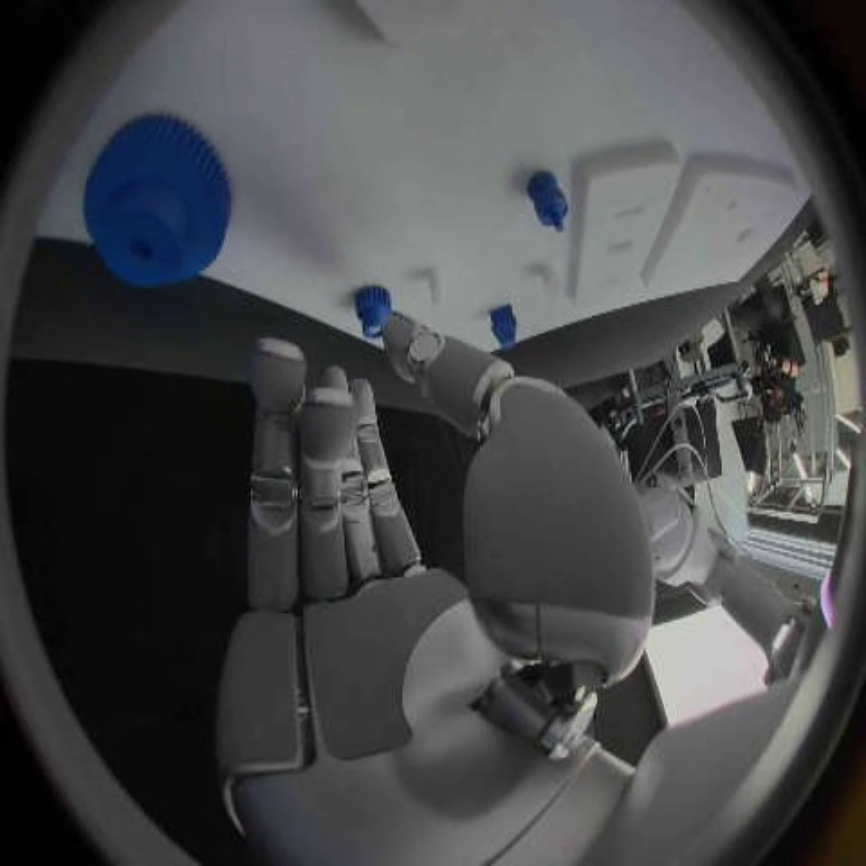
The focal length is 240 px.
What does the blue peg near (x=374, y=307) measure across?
0.9 inches
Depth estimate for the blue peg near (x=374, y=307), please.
5.1 inches
